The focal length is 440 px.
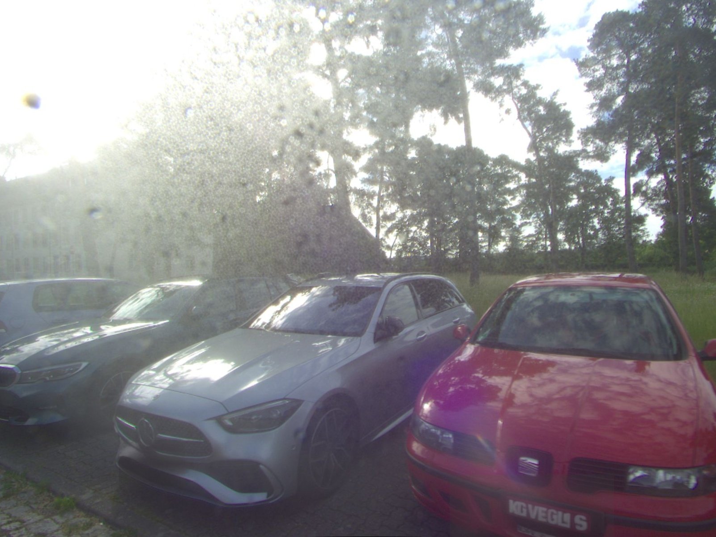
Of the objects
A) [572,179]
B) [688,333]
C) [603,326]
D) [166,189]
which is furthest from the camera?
[572,179]

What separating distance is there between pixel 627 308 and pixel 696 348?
1004 millimetres

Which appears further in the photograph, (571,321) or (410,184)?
(410,184)

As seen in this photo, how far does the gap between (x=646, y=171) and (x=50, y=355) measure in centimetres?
5266

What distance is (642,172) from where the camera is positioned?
44707 mm

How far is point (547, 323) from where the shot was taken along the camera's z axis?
13.8 ft

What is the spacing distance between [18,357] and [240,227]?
860 inches

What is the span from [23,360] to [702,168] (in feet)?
163

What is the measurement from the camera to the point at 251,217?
25.5 metres

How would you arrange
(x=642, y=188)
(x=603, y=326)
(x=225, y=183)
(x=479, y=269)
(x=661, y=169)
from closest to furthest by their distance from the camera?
1. (x=603, y=326)
2. (x=225, y=183)
3. (x=479, y=269)
4. (x=661, y=169)
5. (x=642, y=188)

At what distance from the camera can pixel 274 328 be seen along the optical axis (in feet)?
13.7

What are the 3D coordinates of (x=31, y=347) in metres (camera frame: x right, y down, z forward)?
(-3.16, 0.74, 4.28)

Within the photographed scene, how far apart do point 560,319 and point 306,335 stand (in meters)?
2.39

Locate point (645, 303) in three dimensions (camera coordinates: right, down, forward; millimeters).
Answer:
(2137, 249, 3236)

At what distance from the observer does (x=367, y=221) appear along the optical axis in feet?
45.9

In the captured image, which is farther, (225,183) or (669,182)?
(669,182)

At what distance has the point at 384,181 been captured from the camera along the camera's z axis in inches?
489

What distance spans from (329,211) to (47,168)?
16.7 metres

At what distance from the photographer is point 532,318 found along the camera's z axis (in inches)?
195

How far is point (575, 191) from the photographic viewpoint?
50783mm

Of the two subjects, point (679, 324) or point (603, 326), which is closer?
point (679, 324)

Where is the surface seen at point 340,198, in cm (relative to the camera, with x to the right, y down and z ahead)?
(-45, -171, 1120)

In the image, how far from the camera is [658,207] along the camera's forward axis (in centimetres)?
4680
